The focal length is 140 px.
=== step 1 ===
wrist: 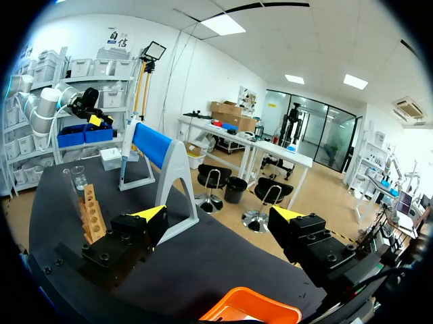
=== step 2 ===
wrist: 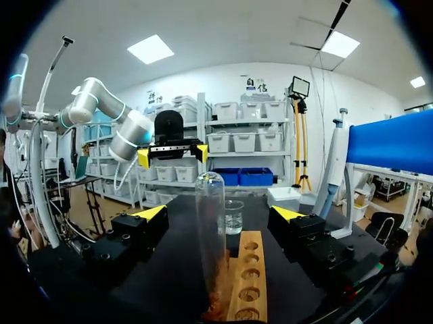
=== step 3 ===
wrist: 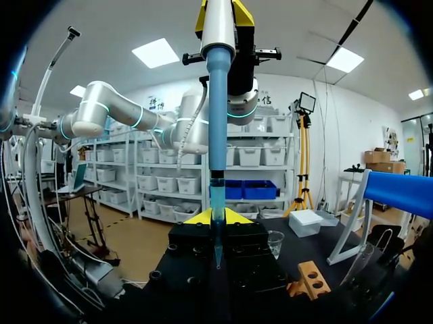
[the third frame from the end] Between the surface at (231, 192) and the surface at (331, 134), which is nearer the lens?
The surface at (231, 192)
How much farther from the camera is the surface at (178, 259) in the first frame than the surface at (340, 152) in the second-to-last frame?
0.10 m
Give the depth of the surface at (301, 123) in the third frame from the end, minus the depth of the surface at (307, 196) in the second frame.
2.10 m
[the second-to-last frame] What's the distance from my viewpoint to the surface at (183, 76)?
2.46 m
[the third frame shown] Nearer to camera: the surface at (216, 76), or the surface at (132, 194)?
The surface at (216, 76)
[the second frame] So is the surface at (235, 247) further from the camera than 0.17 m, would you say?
Yes
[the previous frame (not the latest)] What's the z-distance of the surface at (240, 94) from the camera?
2.26 m
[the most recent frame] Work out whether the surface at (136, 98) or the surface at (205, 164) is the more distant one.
The surface at (136, 98)
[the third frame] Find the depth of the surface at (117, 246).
1.11 m
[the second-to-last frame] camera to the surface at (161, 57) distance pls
1.83 m
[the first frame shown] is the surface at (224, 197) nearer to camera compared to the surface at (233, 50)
Yes
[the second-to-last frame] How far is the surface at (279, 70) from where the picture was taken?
2.11 m
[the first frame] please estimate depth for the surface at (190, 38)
2.19 m
